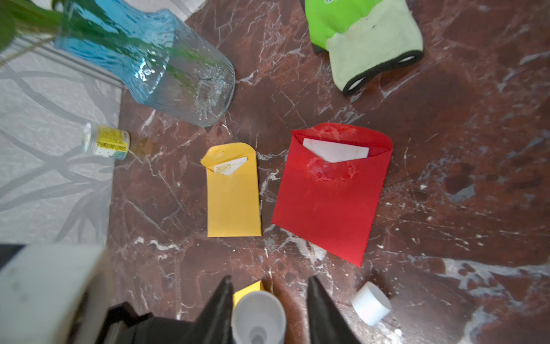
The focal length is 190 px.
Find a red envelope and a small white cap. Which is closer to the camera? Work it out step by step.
Red envelope: pixel (329, 195), depth ≈ 21.0 cm
Small white cap: pixel (371, 304), depth ≈ 16.2 cm
Depths: 16.2 < 21.0
Closer to the camera: small white cap
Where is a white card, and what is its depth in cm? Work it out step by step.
Pixel: (335, 152)
Edges: (308, 148), (366, 157)
Size in pixels = √((366 − 308)² + (157 − 148)²) = 59 px
Physical size ≈ 6.3 cm
Depth = focal length × physical size / size in pixels = 190 × 6.3 / 59 = 20.3 cm
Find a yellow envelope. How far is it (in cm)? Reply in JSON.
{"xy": [233, 197], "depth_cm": 29.5}
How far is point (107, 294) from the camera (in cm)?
7.2
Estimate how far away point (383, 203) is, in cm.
18.5
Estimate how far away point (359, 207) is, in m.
0.193
